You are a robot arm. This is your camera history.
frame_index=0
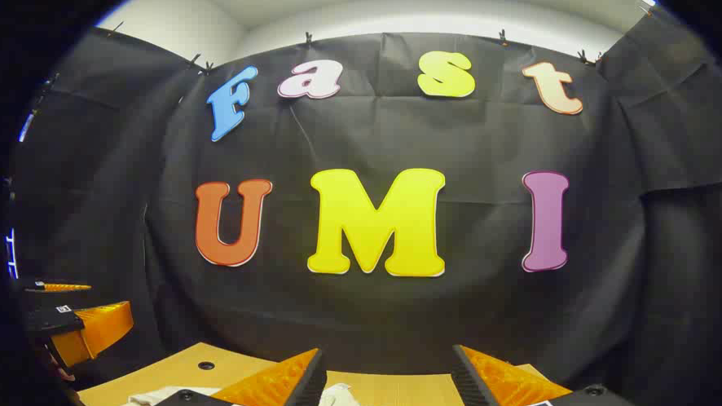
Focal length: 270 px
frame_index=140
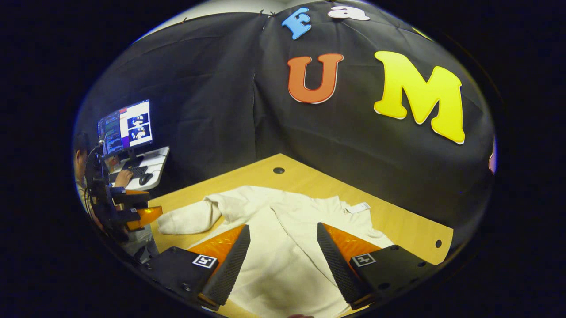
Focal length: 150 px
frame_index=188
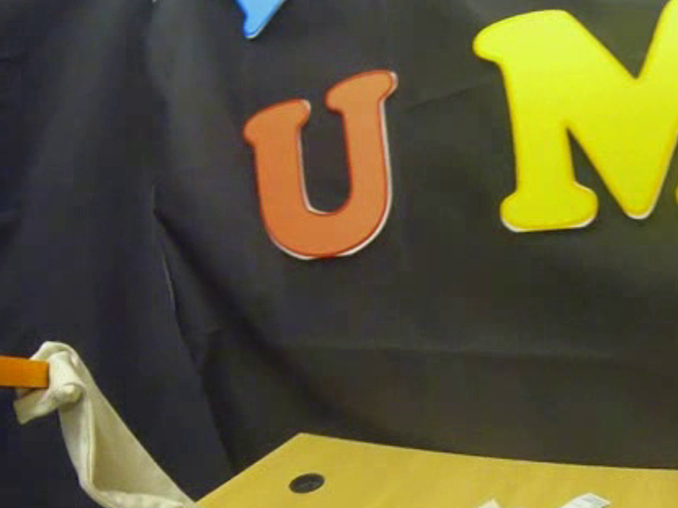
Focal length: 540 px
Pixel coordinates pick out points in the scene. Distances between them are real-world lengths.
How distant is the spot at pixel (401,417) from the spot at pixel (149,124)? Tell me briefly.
Roughly 0.855 meters.
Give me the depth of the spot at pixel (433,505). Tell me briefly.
About 0.584 meters from the camera.
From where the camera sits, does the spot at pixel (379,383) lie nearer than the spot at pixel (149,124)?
yep
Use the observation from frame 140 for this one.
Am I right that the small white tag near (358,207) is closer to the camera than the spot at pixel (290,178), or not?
yep
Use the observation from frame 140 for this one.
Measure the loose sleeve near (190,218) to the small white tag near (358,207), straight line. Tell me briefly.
I get 0.557 meters.
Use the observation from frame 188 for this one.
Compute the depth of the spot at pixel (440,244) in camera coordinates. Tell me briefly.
Somewhere near 0.689 meters.
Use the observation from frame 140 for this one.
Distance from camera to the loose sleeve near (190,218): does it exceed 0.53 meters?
nope
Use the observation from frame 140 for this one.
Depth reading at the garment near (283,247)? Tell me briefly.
I'd say 0.287 meters.
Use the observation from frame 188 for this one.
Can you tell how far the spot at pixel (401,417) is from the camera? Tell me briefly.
Its depth is about 0.784 meters.
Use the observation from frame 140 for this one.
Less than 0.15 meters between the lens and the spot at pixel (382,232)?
nope
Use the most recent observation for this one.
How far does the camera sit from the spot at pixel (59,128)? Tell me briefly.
Roughly 0.937 meters.
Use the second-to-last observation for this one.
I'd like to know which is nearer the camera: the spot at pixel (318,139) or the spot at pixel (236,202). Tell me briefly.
The spot at pixel (236,202), I think.
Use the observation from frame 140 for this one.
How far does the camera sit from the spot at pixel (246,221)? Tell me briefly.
It's about 0.364 meters away.
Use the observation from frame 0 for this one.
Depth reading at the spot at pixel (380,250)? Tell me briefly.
The camera is 0.655 meters from the spot at pixel (380,250).
